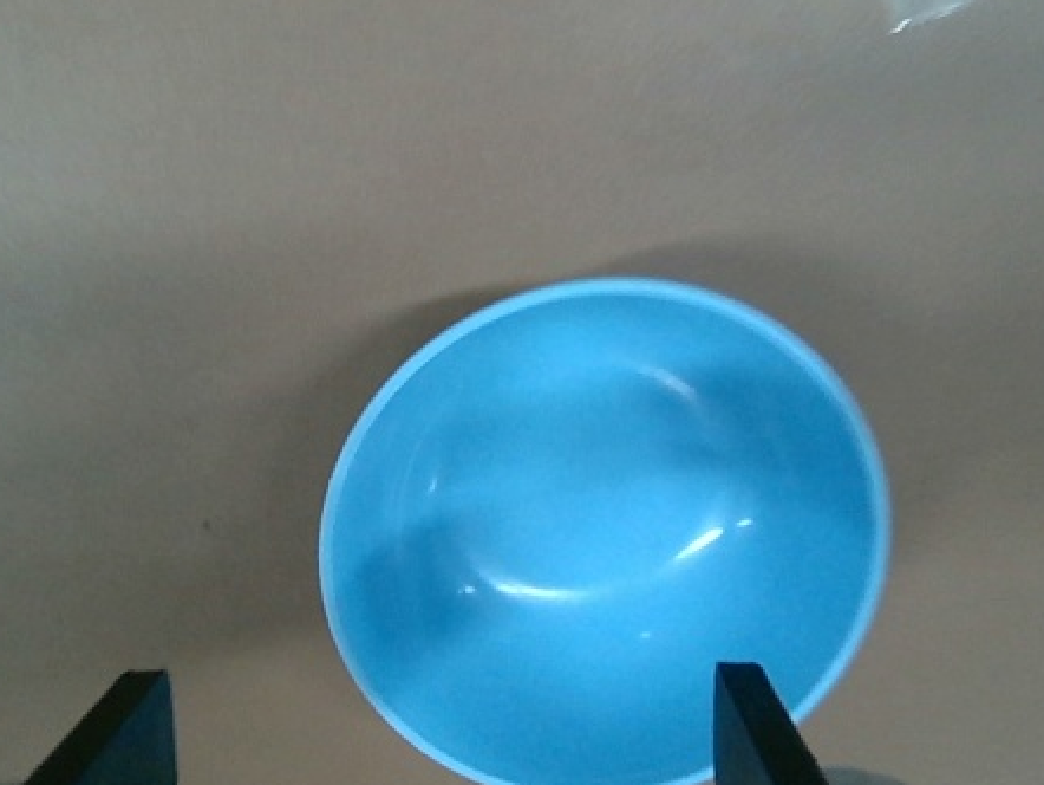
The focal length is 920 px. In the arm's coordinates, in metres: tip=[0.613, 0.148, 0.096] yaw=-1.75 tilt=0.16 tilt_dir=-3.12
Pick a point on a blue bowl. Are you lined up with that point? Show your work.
Blue bowl: pixel (610, 492)
Spot straight below the gripper: (457, 479)
Offset right in the image ~ 0.044 m
Offset up in the image ~ -0.008 m
Image right, in the arm's axes = (cos(yaw), sin(yaw)) = (cos(-1.75), sin(-1.75)) = (-0.178, -0.984)
Image up, in the arm's axes = (-sin(yaw), cos(yaw)) = (0.984, -0.178)
Move = offset right * image right + offset up * image up = 0.044 * (-0.178, -0.984) + (-0.008) * (0.984, -0.178) = (-0.016, -0.042) m
Goal = tip + move = (0.613, 0.148) + (-0.016, -0.042) = (0.597, 0.106) m
Length of the move = sqrt((-0.016)**2 + (-0.042)**2) = 0.045 m
Lined up (within 0.02 m)? 0.045 >= 0.02, so no
